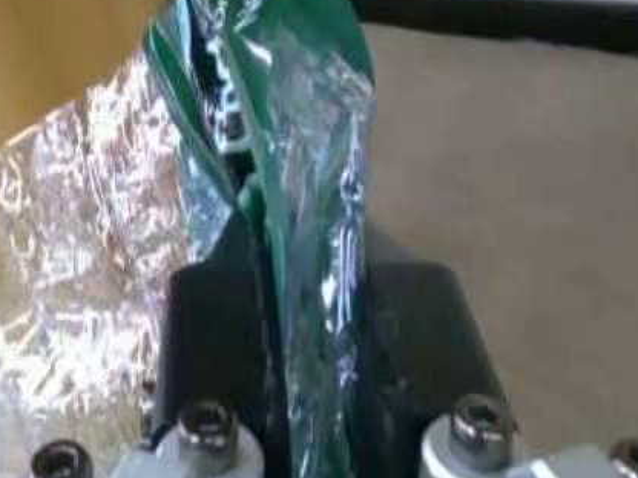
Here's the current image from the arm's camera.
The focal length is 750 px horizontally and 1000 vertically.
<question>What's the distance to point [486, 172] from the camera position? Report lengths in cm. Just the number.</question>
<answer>91.6</answer>
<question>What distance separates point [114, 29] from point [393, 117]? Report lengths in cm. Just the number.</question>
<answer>46.2</answer>
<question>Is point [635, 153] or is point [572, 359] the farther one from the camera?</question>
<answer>point [635, 153]</answer>
